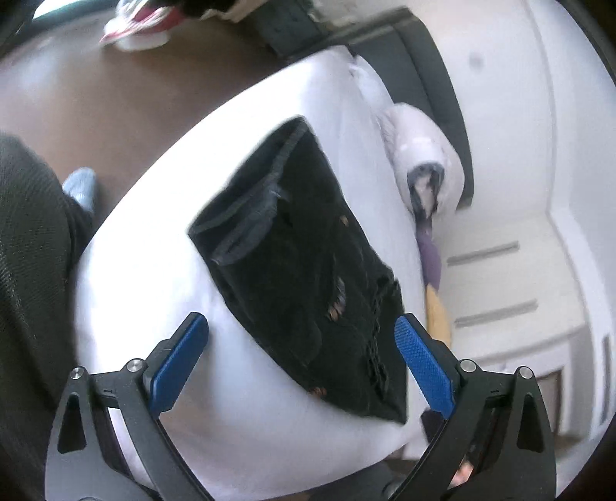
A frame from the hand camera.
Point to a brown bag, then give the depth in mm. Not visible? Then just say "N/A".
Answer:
N/A
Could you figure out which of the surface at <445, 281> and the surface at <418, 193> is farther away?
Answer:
My answer is the surface at <445, 281>.
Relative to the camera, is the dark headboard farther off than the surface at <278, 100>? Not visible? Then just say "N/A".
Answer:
Yes.
